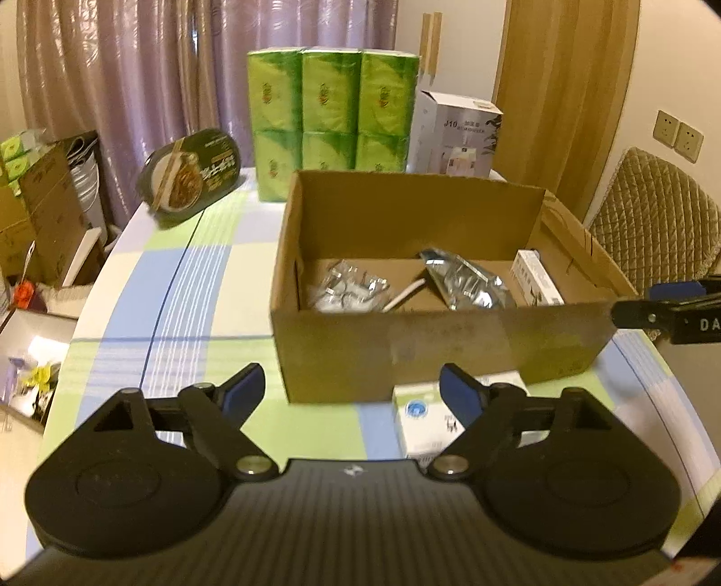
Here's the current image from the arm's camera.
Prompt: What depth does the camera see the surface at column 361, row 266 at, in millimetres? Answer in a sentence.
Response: From the lens, the surface at column 361, row 266 is about 437 mm away.

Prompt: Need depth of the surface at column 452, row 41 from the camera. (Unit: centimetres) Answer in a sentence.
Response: Looking through the camera, the surface at column 452, row 41 is about 74.2 cm away.

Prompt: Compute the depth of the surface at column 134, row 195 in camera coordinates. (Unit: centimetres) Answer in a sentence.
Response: From the viewpoint of this photo, the surface at column 134, row 195 is 135.2 cm away.

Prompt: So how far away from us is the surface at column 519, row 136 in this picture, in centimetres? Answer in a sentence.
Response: The surface at column 519, row 136 is at a depth of 70.9 cm.

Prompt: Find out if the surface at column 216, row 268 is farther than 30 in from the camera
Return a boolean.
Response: false

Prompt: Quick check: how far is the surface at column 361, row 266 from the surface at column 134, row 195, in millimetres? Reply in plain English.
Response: Straight-line distance, the surface at column 361, row 266 to the surface at column 134, row 195: 1482 mm.

